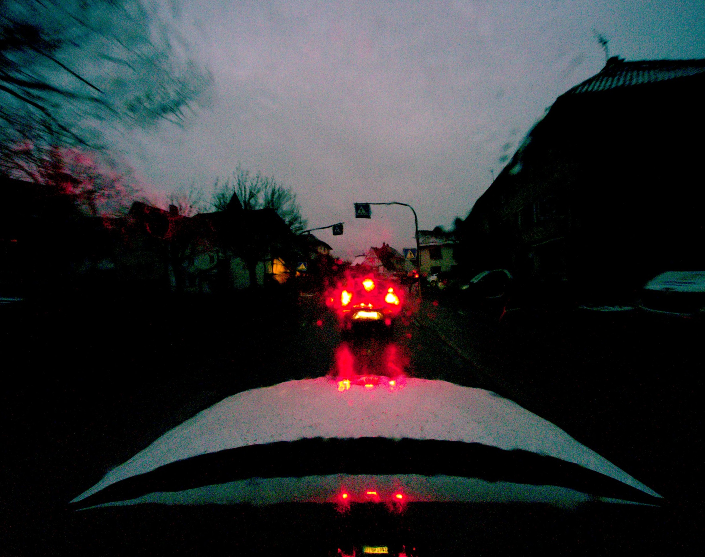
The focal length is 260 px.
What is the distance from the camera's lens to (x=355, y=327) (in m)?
7.22

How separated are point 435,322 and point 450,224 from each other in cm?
3969

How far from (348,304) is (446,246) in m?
36.2

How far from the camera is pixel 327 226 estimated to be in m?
24.8

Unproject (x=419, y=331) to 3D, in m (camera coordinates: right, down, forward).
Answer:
(1.69, 1.48, 7.24)

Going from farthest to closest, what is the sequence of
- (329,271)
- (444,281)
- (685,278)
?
(329,271), (444,281), (685,278)

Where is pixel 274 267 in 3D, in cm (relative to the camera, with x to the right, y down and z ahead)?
(-981, -112, 3133)

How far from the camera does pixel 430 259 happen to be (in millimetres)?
41199

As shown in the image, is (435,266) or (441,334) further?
(435,266)

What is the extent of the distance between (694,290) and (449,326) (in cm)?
449

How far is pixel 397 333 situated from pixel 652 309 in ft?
16.1

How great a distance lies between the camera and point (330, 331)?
750 cm

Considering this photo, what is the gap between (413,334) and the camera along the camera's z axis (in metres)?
6.96

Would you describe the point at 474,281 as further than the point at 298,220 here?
No

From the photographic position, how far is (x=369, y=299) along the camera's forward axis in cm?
737

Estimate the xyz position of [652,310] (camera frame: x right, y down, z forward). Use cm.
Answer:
(524, 59, 467)

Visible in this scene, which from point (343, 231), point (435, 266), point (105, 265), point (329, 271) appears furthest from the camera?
point (105, 265)

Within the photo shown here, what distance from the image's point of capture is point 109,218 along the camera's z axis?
42.1 feet

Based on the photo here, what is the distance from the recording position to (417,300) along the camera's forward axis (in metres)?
15.1

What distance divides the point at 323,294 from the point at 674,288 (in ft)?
70.8

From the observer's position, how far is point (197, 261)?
31.0 metres

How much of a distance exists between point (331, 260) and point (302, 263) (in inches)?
364

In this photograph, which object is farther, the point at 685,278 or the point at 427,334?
the point at 427,334
